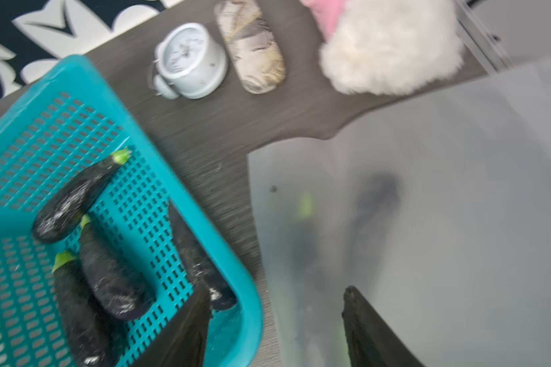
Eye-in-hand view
Input: If this photo were mirrored side-to-side, on which side of centre would the teal basket at column 68, row 123 be: left or right?
Output: right
Input: Sharing only one half of the picture, left or right, which half would mostly leave out the teal basket at column 68, row 123?
Output: right
Input: If the hand sits mid-frame, which side of it, left or right, has more room to spare because of the green cap at column 66, row 256?
Output: right
Input: The arm must reach the green cap at column 66, row 256, starting from the dark purple eggplant at column 203, row 274; which direction across the image is that, right or left?
Output: left
